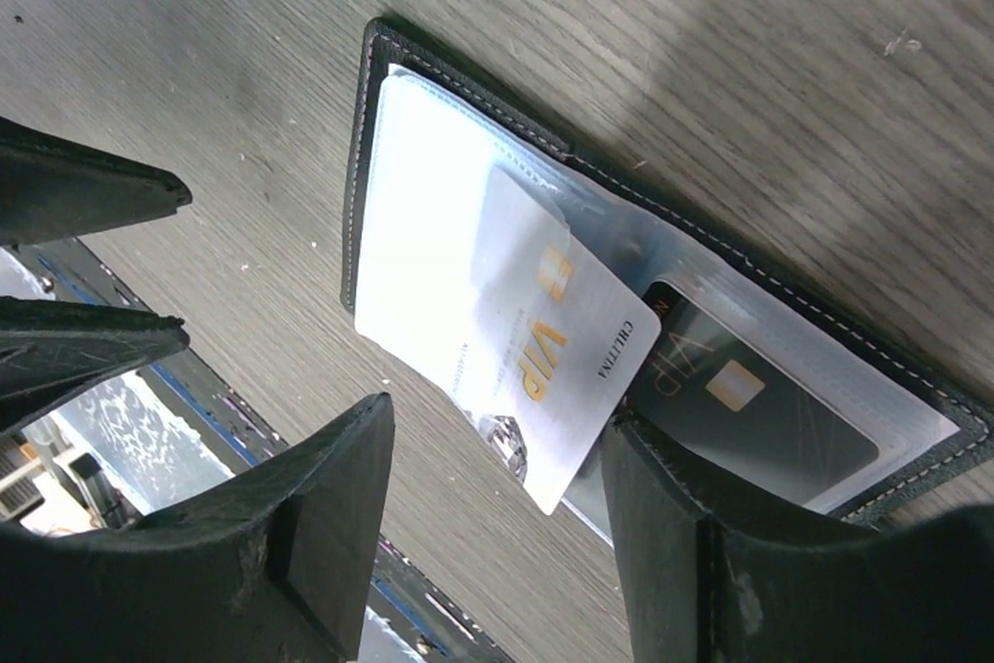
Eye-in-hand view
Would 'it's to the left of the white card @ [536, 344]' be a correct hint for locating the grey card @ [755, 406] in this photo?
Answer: no
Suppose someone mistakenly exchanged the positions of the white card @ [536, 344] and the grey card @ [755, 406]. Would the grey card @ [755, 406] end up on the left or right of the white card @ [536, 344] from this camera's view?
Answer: left
